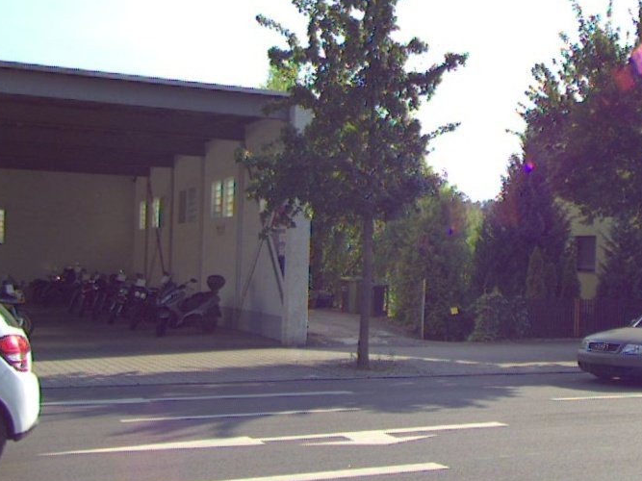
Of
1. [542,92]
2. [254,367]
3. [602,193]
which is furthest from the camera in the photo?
[542,92]

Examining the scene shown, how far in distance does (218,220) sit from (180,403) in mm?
14981

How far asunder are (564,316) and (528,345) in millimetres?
4800

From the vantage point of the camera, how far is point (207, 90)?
19.7 m

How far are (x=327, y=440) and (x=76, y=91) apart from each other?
11.6m

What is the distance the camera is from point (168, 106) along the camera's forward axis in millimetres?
23545

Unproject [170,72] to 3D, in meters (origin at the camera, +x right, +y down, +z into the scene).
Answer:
(-2.96, -3.17, 19.06)

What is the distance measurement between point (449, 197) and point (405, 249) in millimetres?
3276

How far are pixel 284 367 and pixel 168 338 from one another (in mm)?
4694

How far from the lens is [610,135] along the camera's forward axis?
64.2ft

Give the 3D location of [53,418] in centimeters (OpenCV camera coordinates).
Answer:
(-206, 133, 737)

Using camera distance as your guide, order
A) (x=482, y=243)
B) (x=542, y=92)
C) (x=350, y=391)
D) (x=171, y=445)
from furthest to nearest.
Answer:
(x=482, y=243) → (x=542, y=92) → (x=350, y=391) → (x=171, y=445)

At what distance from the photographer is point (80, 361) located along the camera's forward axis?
24.4ft

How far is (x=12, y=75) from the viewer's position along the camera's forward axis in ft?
58.4

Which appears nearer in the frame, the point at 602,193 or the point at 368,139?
the point at 368,139

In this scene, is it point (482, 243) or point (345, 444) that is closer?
point (345, 444)

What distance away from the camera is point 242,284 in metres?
23.6

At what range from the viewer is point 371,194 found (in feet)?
54.9

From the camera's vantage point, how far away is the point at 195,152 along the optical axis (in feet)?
91.8

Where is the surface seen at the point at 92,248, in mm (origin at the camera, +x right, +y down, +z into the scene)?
(-8891, 348, 37477)

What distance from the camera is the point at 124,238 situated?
37.9 metres

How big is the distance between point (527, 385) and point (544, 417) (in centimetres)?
350

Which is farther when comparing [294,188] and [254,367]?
[294,188]
